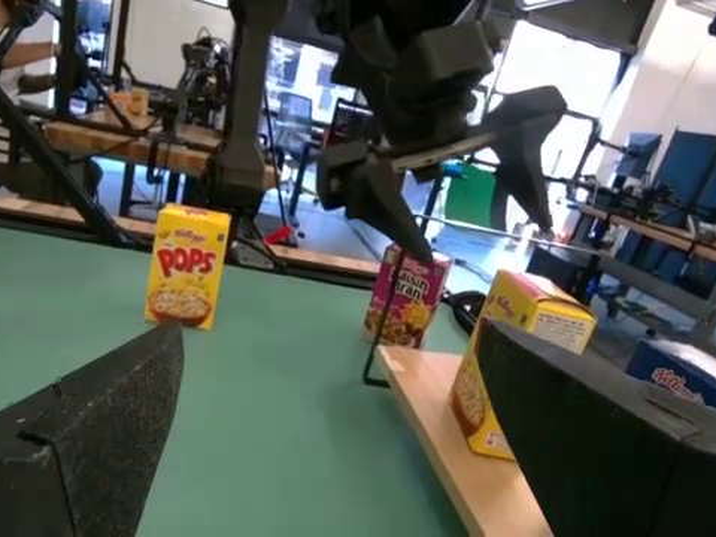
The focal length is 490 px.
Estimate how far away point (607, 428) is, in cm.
6.9
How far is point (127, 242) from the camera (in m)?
0.767
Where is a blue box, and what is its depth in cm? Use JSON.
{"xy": [669, 364], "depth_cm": 28.5}
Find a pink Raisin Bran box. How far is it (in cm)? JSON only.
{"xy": [424, 276], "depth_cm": 58.4}
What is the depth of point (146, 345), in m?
0.092
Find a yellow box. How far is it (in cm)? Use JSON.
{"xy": [191, 231], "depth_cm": 53.2}
